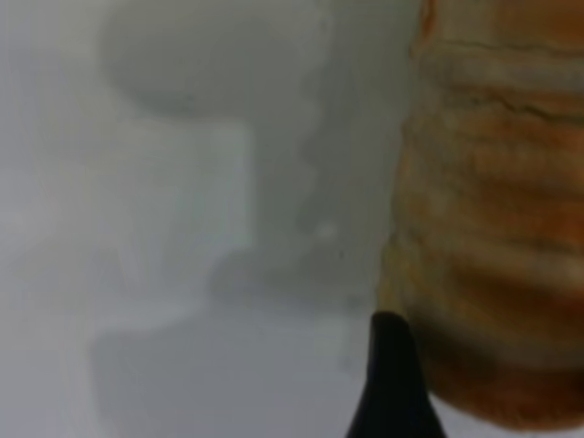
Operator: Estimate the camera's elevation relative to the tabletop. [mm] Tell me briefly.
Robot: It's 143 millimeters up.
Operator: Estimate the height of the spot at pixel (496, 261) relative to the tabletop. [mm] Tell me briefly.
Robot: Its height is 46 millimeters.
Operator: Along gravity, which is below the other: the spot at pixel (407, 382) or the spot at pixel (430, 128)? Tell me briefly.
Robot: The spot at pixel (430, 128) is lower.
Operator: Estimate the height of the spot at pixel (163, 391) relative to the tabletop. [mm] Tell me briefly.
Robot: It's 0 millimeters up.
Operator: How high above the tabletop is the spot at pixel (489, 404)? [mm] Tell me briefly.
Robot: It's 47 millimeters up.
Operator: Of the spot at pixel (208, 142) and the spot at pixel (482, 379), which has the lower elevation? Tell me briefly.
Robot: The spot at pixel (208, 142) is lower.
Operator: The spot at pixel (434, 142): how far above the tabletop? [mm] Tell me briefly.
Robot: It's 34 millimeters up.
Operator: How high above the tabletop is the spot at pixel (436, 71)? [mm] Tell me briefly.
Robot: Its height is 32 millimeters.
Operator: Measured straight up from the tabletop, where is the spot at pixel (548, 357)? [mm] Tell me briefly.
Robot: Its height is 50 millimeters.
